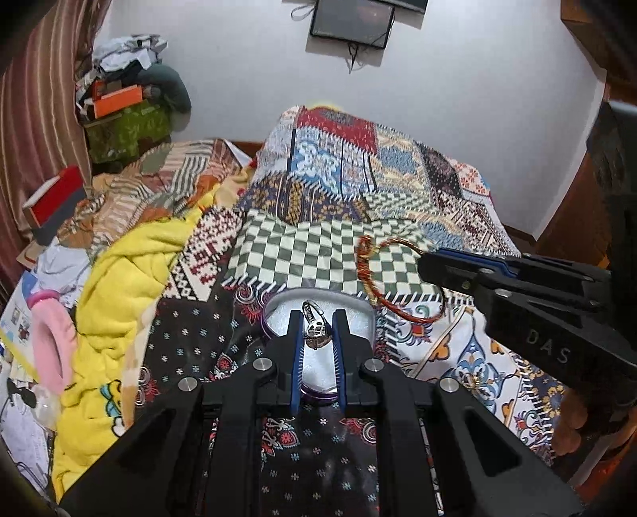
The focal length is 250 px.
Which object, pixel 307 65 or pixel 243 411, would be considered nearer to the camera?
pixel 243 411

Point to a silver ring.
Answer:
(317, 330)

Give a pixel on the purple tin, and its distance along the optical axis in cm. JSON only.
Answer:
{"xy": [275, 314], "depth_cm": 19.8}

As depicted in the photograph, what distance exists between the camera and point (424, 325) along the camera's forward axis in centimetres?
23.3

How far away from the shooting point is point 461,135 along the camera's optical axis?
1234mm

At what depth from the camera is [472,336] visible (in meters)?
0.225

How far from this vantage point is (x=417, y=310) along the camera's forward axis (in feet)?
0.789

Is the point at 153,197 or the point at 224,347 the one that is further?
the point at 153,197

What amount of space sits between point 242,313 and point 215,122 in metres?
1.519

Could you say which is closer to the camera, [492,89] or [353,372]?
[353,372]

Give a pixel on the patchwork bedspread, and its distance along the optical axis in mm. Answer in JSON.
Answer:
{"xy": [319, 247], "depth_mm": 279}

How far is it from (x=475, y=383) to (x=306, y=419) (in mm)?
187

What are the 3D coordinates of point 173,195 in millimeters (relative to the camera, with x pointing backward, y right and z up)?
(-625, -437, 181)

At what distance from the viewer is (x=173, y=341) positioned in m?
0.191

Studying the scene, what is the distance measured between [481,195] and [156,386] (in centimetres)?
90.8

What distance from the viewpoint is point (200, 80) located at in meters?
1.062

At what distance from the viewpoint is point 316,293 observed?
8.62 inches

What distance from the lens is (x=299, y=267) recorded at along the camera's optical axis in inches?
10.34

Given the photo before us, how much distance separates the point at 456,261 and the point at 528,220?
2.381 meters

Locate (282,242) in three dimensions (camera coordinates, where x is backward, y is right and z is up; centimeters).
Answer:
(-26.8, -4.0, 1.5)
